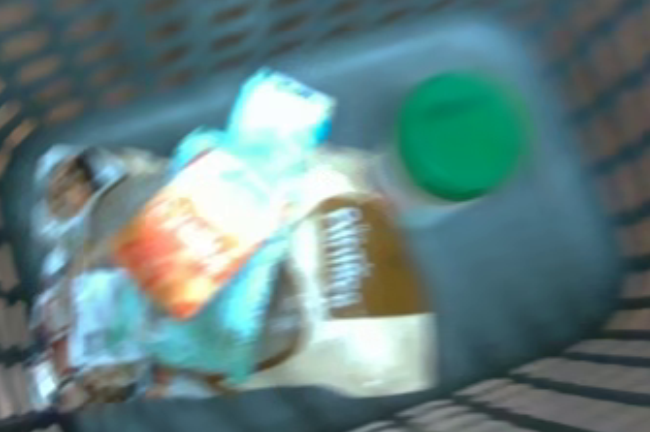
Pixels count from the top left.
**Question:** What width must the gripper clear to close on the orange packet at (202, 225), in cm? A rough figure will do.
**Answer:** 6 cm.

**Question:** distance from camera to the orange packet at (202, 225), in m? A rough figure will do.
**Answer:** 0.32 m.

